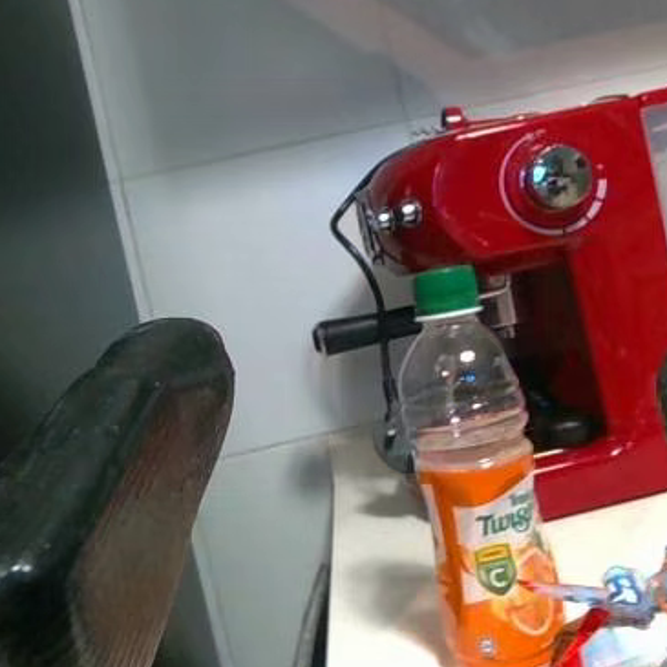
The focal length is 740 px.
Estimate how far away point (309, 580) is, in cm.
71.5
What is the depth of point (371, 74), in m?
0.729
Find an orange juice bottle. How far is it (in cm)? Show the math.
Position in the image: (463, 397)
Edge pixels: (421, 485), (532, 463)
Size in pixels = √((532 - 421)² + (485 - 463)²) = 113 px
Physical size ≈ 5.0 cm
Depth = focal length × physical size / size in pixels = 740 × 5.0 / 113 = 32.7 cm
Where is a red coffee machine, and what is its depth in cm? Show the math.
Position in the image: (580, 211)
Edge pixels: (522, 116), (587, 509)
Size in pixels = √((587 - 522)² + (509 - 116)²) = 398 px
Physical size ≈ 27.0 cm
Depth = focal length × physical size / size in pixels = 740 × 27.0 / 398 = 50.2 cm
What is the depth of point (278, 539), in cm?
71.3
